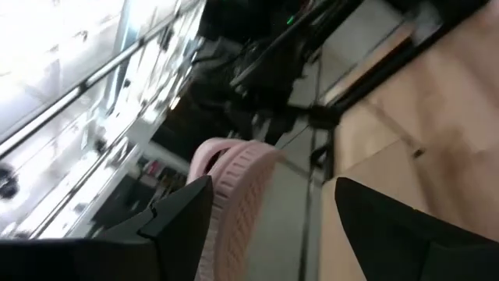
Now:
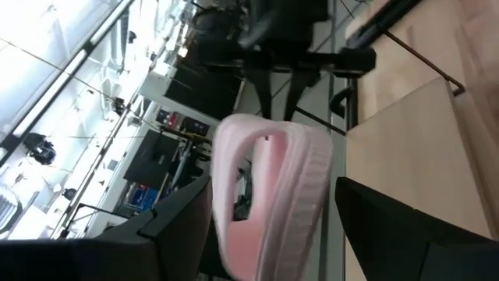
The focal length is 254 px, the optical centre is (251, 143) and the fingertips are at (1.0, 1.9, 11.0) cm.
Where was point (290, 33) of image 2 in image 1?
[273, 83]
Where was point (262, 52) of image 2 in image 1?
[248, 97]
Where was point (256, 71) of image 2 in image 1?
[241, 113]
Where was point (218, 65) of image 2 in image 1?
[210, 104]
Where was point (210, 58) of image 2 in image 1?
[204, 97]
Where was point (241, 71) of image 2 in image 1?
[228, 114]
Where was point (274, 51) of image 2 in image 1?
[258, 95]
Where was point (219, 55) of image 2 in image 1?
[214, 96]
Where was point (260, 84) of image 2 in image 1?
[244, 129]
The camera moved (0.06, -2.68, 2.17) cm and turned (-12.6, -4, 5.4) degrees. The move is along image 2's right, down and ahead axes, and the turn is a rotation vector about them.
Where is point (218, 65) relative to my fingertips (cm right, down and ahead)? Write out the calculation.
In image 1: (210, 104)
Lens distortion: small
Corrected for the turn = (210, 104) rotated by (12.6, 4, -5.4) degrees = (220, 48)
Parallax in y = 48 - 65 = -17 px
Pixels from centre = 48 - 143 = -95 px
Depth = (focal length * move down - pixels from centre * move ahead) / parallax = (254 * (-2.68) - (-95) * 2.17) / (-17) = (-680.72 - (-206.15)) / (-17) = -474.57 / (-17) = 27.9 cm
Right of the camera = (x - centre x) * depth / focal length = (218 - 251) * 27.9 / 254 = -3.6 cm
Down from the camera = (y - centre y) * depth / focal length = (65 - 143) * 27.9 / 254 = -8.6 cm
Offset = (right, down, depth) - fingertips = (-3.6, -8.6, 27.9) - (1.0, 1.9, 11.0) = (-4.6, -10.5, 16.9) cm
Would the fingertips close on that exact spot? no
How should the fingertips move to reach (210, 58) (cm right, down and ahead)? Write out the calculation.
In image 1: (204, 97)
Lens distortion: small
Corrected for the turn = (204, 97) rotated by (12.6, 4, -5.4) degrees = (213, 41)
Parallax in y = 41 - 58 = -17 px
Pixels from centre = 41 - 143 = -102 px
Depth = (focal length * move down - pixels from centre * move ahead) / parallax = (254 * (-2.68) - (-102) * 2.17) / (-17) = (-680.72 - (-221.34)) / (-17) = -459.38 / (-17) = 27.0 cm
Right of the camera = (x - centre x) * depth / focal length = (210 - 251) * 27.0 / 254 = -4.4 cm
Down from the camera = (y - centre y) * depth / focal length = (58 - 143) * 27.0 / 254 = -9.0 cm
Offset = (right, down, depth) - fingertips = (-4.4, -9.0, 27.0) - (1.0, 1.9, 11.0) = (-5.4, -10.9, 16.0) cm
Would the fingertips close on that exact spot? no
